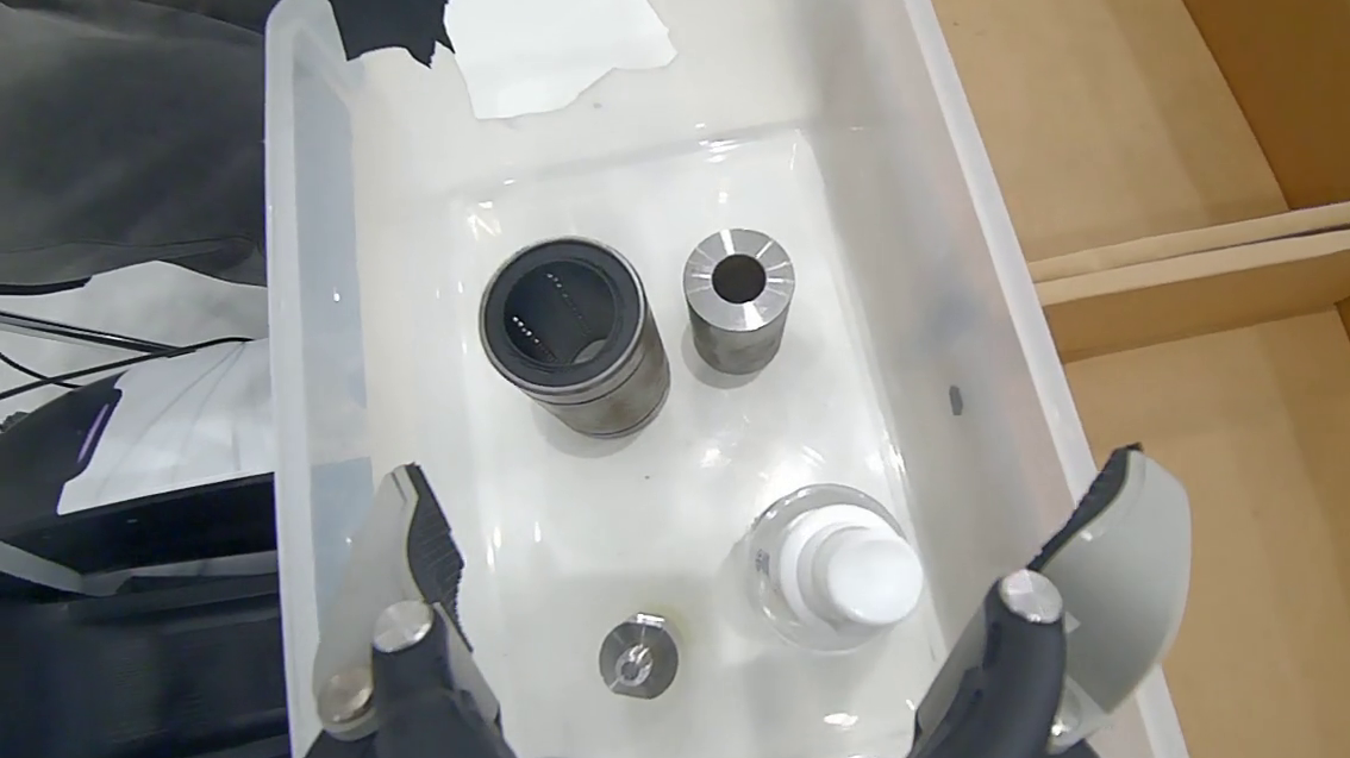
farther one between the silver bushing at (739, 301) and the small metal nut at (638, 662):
silver bushing
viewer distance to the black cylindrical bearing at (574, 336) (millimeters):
222
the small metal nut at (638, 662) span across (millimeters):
24
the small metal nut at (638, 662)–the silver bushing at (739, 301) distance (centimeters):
13
